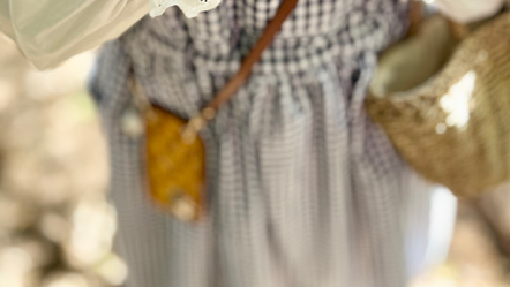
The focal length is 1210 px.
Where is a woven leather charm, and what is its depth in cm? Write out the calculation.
Position in the image: (174, 165)
Opposite edges: (159, 107), (188, 221)
Apparent size = √((188 − 159)² + (221 − 107)²) = 118 px
Physical size ≈ 10.6 cm
Depth = focal length × physical size / apparent size = 1210 × 10.6 / 118 = 108.7 cm
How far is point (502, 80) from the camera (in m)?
1.019
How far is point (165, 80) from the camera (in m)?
1.061
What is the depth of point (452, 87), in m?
0.969
